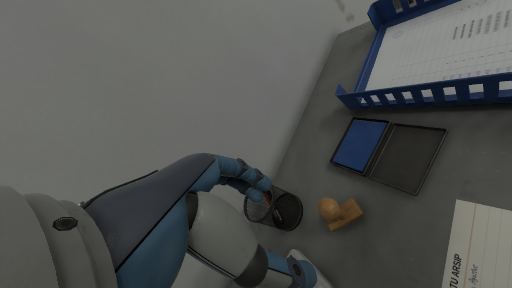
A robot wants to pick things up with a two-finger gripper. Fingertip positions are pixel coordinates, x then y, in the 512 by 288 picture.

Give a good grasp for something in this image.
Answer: [[328, 226], [340, 196]]

